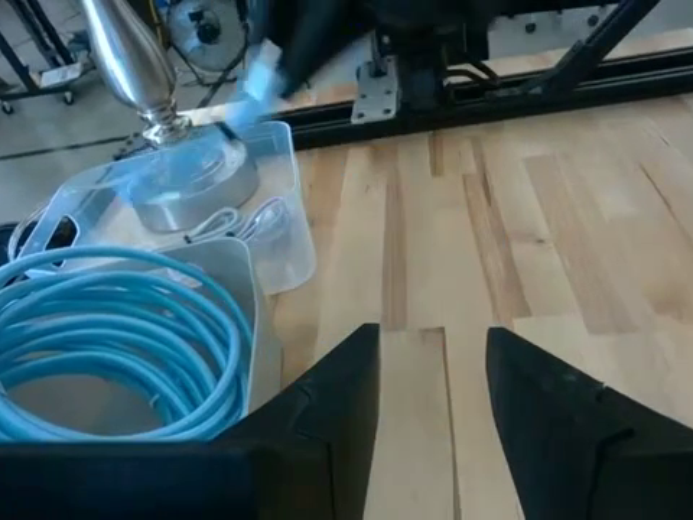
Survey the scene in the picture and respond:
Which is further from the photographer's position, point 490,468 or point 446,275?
point 446,275

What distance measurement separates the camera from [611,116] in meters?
0.44

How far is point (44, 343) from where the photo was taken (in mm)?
245

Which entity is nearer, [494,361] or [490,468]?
[494,361]

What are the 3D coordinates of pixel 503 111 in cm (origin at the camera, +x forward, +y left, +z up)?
(47.6, -16.4, 15.5)

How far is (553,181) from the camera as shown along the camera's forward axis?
38.6cm

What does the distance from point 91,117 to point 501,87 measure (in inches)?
147.45

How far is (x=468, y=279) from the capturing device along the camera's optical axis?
325mm

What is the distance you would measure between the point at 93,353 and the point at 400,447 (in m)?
0.17

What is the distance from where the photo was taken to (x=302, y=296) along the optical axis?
1.158 feet

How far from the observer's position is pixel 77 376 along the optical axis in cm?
27.3

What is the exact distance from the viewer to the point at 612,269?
0.983 ft

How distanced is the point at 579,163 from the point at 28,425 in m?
0.41

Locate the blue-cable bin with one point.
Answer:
(84, 347)

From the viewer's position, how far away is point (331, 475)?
0.06 meters

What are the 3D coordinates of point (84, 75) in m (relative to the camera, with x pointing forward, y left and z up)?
(3.932, 2.076, 1.468)

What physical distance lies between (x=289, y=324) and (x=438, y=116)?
28.4 centimetres

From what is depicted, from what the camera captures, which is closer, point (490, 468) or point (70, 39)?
point (490, 468)
